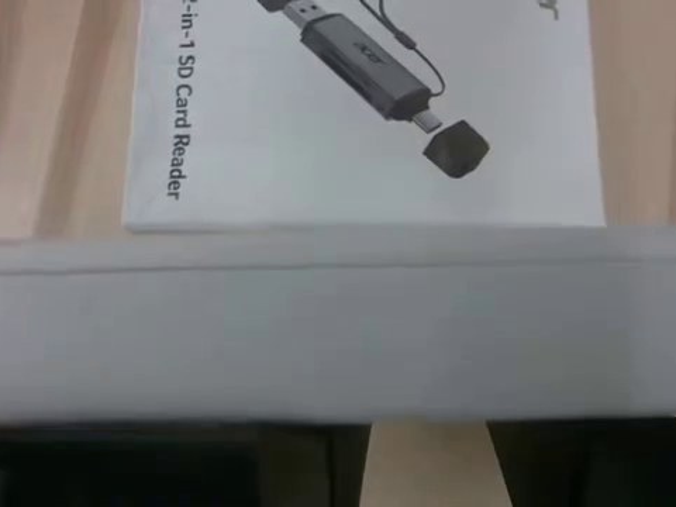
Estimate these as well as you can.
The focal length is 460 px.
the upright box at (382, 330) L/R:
left
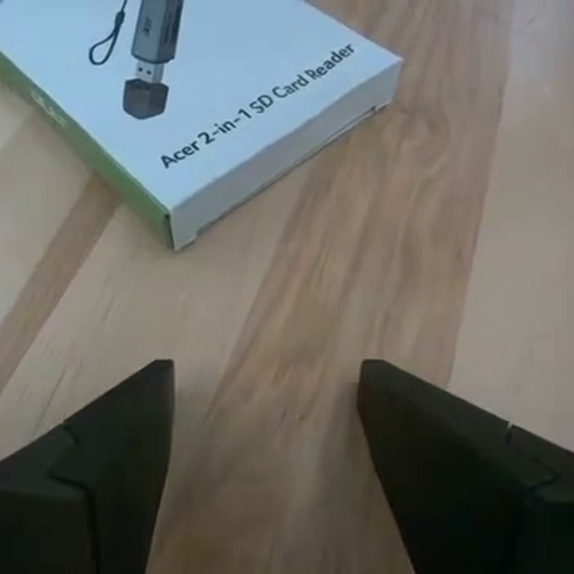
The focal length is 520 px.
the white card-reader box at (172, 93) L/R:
left
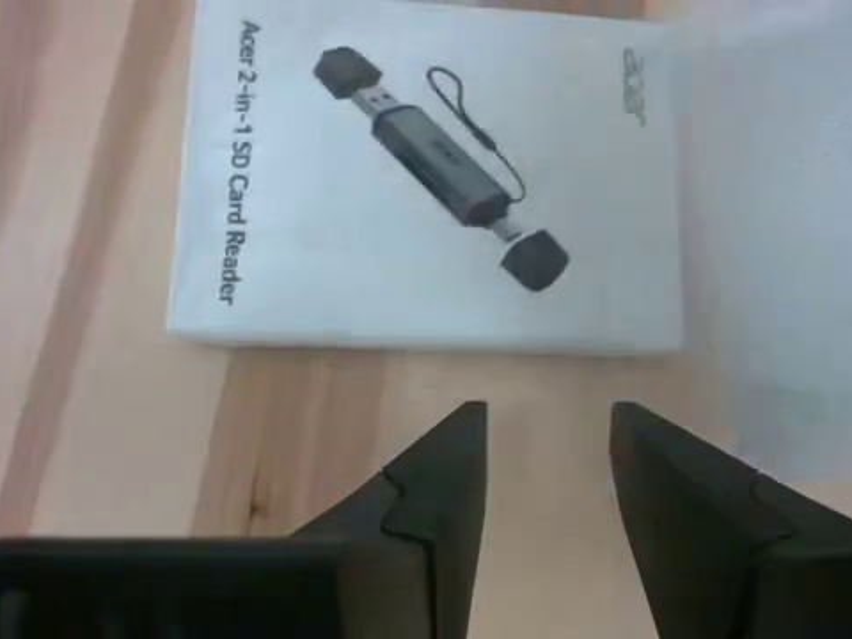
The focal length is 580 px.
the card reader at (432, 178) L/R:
left
